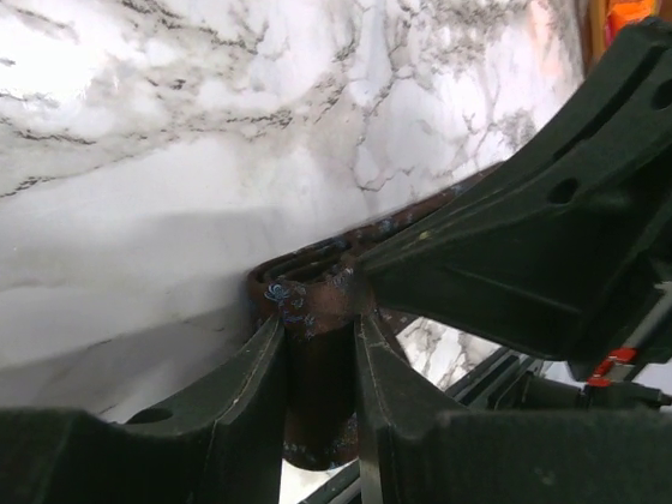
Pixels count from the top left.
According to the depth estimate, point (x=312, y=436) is five inches from the camera.
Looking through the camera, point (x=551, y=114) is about nineteen inches away.
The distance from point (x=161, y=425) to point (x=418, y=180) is nine inches.
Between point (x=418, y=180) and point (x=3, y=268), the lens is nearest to point (x=3, y=268).
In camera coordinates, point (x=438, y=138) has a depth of eleven inches.
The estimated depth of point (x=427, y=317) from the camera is seven inches.
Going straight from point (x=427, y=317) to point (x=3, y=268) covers five inches.
